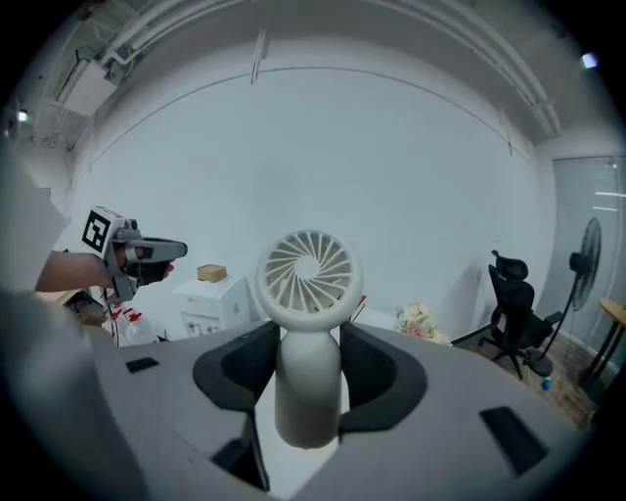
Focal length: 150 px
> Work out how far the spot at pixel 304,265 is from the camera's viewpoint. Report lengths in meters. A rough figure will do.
0.09 meters.
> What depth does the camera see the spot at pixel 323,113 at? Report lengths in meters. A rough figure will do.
Depth: 0.68 meters.
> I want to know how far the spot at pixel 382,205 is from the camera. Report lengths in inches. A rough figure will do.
About 31 inches from the camera.
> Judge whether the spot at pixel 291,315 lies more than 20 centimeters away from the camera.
No.
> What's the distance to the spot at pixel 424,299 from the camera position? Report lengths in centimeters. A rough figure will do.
Maybe 92 centimeters.
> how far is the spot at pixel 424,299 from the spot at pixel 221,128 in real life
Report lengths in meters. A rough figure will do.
Close to 1.81 meters.
